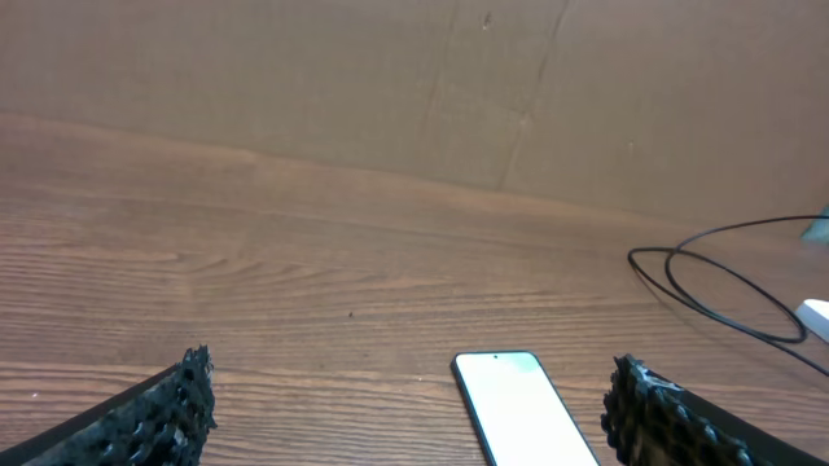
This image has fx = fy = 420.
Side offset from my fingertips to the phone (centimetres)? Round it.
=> Right 8 cm.
